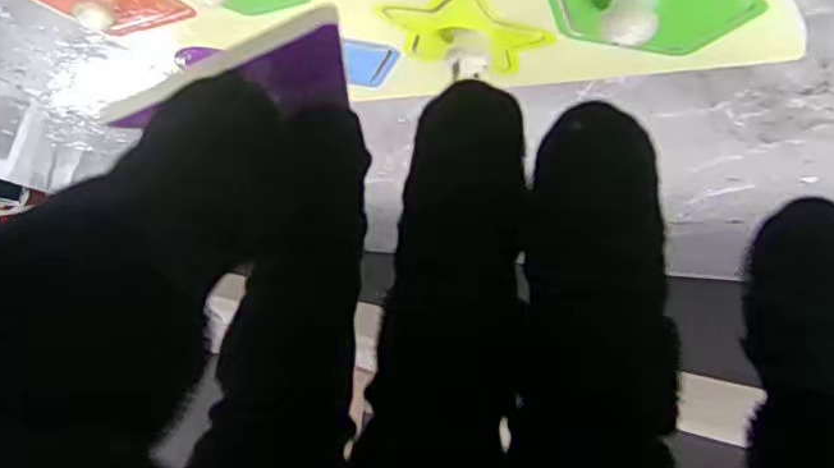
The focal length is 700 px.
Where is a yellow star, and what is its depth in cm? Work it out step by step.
Position in the image: (461, 12)
Endpoints: (382, 14), (551, 43)
Size in the image = sqrt((551 - 382)**2 + (43 - 14)**2) = 171 px
Physical size ~ 4.9 cm
Distance from the camera = focal length * physical size / size in the image = 700 * 4.9 / 171 = 20.1 cm
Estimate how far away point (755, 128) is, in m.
0.236
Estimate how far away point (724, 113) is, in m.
0.230
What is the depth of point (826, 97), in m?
0.205
